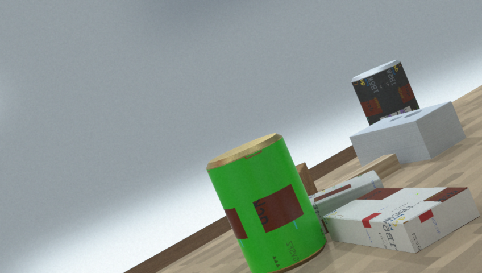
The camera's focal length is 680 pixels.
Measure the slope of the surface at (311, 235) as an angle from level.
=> Roughly 90 deg
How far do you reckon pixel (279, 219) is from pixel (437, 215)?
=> Roughly 13.6 cm
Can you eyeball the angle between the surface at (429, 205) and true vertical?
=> Roughly 89 deg
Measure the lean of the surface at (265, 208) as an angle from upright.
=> Roughly 0 deg
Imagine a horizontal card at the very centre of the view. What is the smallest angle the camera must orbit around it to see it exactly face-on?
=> Roughly 86 deg
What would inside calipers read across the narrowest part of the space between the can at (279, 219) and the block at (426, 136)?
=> Roughly 21.3 cm
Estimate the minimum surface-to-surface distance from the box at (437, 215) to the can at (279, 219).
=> Roughly 0.4 cm
